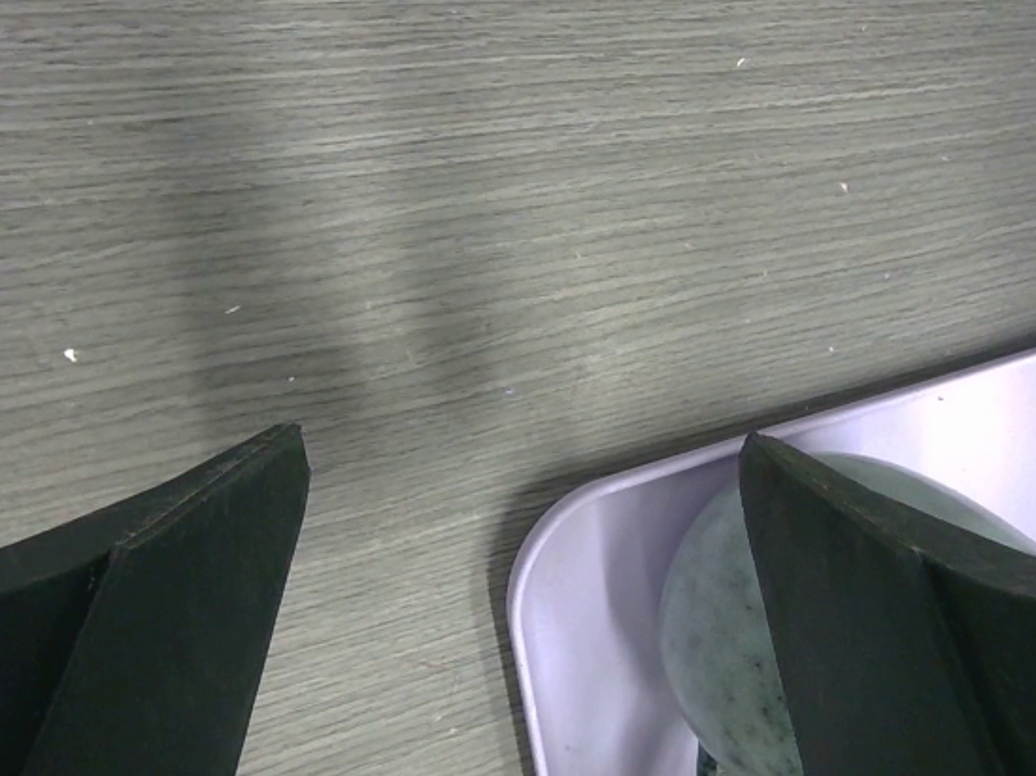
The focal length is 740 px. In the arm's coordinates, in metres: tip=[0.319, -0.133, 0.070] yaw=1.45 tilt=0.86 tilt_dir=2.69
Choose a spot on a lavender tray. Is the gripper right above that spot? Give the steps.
Lavender tray: at (1025, 433)
Where the gripper would land: (450, 406)
Offset right in the picture ~ 0.223 m
Offset up in the picture ~ -0.020 m
Picture right, in the arm's axes = (cos(yaw), sin(yaw)) = (cos(1.45), sin(1.45)) = (0.121, 0.993)
Picture up, in the arm's axes = (-sin(yaw), cos(yaw)) = (-0.993, 0.121)
Move = offset right * picture right + offset up * picture up = 0.223 * (0.121, 0.993) + (-0.020) * (-0.993, 0.121) = (0.047, 0.219) m
Target = tip + move = (0.319, -0.133) + (0.047, 0.219) = (0.366, 0.086) m
Distance to move = sqrt(0.047**2 + 0.219**2) = 0.224 m
Lined up (within 0.02 m)? 0.224 >= 0.02, so no
